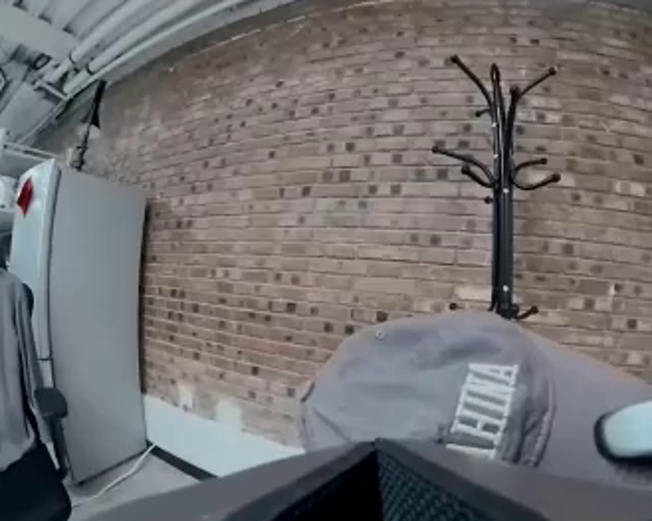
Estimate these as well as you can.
> What margin of depth does the point at <337, 230> have over the coat stand seen at <500, 183>?
around 0.50 m
> What margin of depth does the point at <127, 107> have over the point at <393, 197>?
around 0.81 m
> What margin of depth does the point at <133, 129> have over the point at <278, 30>?
around 0.41 m
> depth of the point at <333, 20>
around 1.30 m
> Estimate how far from the lens the point at <288, 135> is.
around 1.32 m
> How far is the coat stand seen at <500, 183> away from the point at <333, 20>?
around 1.24 m
